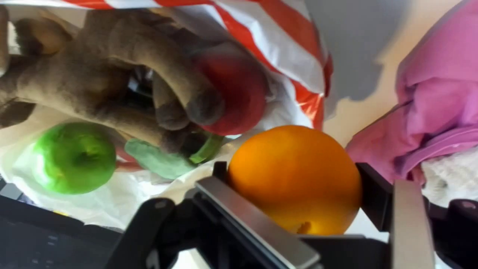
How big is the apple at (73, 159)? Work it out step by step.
True span ≈ 7.6 cm
Edges: (72, 122), (75, 194)
Span in the image = √((75 − 72)² + (194 − 122)²) = 72 px
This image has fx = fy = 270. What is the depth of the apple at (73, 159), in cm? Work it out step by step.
Distance from the camera = focal length × true span ÷ span in the image = 270 × 7.6 ÷ 72 = 28.5 cm
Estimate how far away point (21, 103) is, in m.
0.243
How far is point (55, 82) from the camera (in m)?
0.207
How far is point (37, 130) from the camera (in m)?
0.285
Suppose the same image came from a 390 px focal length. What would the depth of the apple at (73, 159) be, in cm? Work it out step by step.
Distance from the camera = focal length × true span ÷ span in the image = 390 × 7.6 ÷ 72 = 41.2 cm
